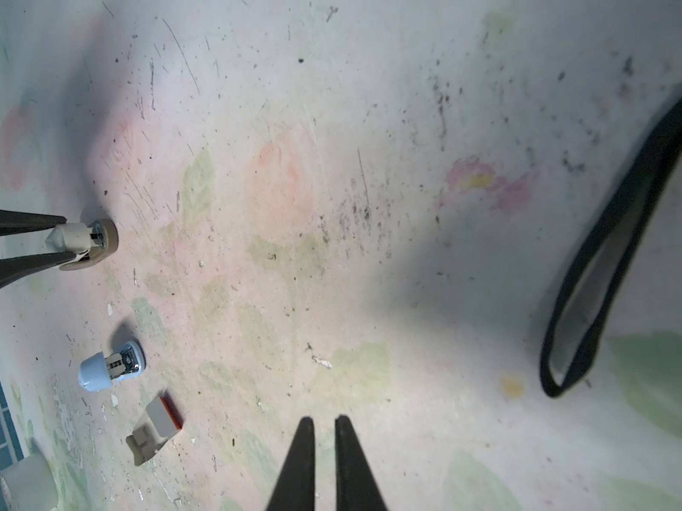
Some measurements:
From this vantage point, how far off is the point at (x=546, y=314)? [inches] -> 4.0 inches
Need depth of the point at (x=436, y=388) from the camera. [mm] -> 122 millimetres
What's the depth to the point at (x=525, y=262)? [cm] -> 10.3 centimetres
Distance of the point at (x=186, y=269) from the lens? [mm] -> 190 millimetres
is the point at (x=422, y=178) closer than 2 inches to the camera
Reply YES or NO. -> NO
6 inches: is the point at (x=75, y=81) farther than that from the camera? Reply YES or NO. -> YES
